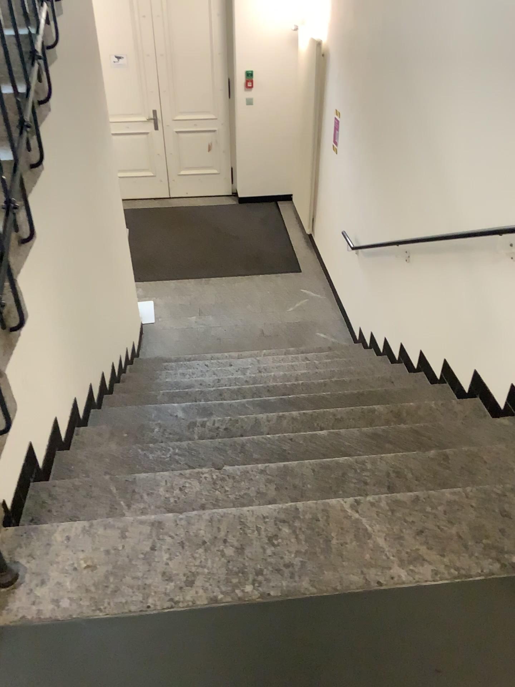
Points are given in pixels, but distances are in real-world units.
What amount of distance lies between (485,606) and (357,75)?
164 inches

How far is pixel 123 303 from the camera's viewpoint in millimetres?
3934

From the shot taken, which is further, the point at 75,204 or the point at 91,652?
the point at 75,204

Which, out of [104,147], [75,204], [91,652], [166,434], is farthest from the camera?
[104,147]

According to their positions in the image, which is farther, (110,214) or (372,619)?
(110,214)

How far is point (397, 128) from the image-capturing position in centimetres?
368

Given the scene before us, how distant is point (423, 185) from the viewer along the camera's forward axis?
3291 millimetres

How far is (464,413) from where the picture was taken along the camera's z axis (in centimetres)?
265

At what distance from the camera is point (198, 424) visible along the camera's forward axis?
8.92 feet

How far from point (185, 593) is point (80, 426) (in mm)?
1360

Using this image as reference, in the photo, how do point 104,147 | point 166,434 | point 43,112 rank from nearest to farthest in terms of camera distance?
point 43,112, point 166,434, point 104,147

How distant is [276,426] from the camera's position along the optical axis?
8.65ft

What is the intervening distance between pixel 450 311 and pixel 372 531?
5.63ft

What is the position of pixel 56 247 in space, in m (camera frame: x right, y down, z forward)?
(-0.83, -0.37, 2.36)

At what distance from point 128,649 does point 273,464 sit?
909mm

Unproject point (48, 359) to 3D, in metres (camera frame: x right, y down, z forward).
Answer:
(-0.78, 0.09, 2.14)

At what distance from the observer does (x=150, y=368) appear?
13.9ft

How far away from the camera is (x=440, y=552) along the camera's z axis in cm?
157

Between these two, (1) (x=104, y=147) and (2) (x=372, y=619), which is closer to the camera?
(2) (x=372, y=619)

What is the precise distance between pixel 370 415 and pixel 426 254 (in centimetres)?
116

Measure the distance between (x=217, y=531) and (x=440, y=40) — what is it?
8.77 ft

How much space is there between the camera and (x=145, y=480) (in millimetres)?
2037

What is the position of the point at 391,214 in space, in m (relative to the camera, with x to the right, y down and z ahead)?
(0.92, -0.82, 3.86)
